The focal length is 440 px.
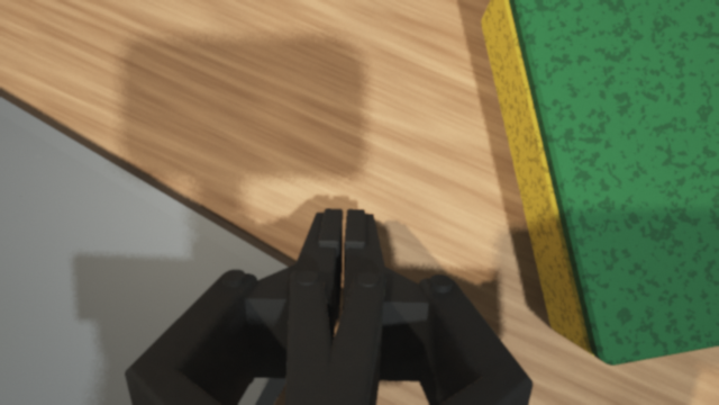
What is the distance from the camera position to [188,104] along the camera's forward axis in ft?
0.519

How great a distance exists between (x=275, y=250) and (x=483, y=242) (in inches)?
2.81

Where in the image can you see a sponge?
(616,165)

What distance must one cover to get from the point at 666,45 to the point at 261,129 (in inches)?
4.83

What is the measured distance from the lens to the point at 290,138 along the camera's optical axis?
0.509ft

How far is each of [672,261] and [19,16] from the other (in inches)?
9.00

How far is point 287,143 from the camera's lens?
155 millimetres

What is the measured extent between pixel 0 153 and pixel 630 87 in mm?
205

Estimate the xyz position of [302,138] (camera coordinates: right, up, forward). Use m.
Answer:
(-0.020, 0.022, 0.155)

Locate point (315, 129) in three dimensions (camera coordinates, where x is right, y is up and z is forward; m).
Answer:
(-0.016, 0.025, 0.155)

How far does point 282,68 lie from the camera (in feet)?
0.514

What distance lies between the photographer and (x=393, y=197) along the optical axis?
152 mm

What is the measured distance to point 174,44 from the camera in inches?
6.29

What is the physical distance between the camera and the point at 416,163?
152 mm

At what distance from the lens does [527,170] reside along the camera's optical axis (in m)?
0.135
